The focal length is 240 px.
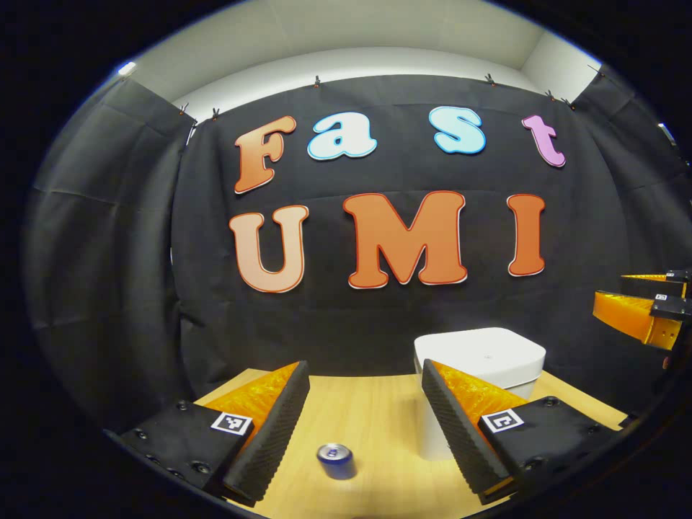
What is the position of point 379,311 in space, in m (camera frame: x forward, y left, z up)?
(0.682, -0.101, -0.179)

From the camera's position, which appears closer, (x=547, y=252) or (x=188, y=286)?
(x=547, y=252)

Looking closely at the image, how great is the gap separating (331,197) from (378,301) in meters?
0.394

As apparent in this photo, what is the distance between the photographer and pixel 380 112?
66.2cm

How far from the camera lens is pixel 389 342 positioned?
67.9cm

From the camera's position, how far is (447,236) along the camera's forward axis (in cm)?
63.0

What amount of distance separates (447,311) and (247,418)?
680 mm

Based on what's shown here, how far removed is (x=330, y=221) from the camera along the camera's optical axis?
70.6cm

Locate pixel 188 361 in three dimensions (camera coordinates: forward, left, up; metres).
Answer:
(0.636, 0.603, -0.424)

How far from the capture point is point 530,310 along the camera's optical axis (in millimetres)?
575

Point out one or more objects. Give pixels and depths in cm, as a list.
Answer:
- wooden desktop [370,404]: 53.0 cm

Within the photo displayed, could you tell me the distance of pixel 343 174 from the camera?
69.5 cm

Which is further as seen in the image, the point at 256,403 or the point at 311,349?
the point at 311,349

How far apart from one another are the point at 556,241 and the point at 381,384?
816 mm

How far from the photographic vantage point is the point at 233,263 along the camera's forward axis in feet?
2.601

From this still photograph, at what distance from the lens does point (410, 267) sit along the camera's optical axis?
0.656 metres

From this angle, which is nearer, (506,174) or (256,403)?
(256,403)

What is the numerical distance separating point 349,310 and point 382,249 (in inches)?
9.35
